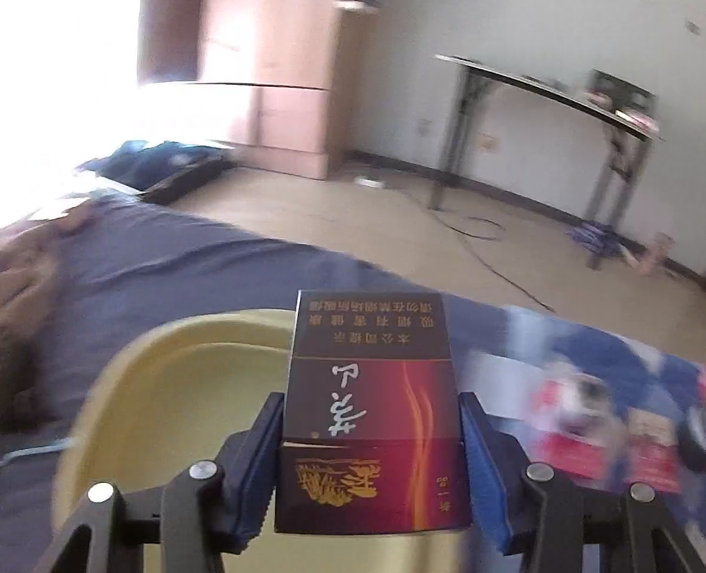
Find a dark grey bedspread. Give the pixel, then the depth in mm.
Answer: [147, 279], 325 mm
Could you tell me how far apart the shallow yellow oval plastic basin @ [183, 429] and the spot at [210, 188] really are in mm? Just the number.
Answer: 1457
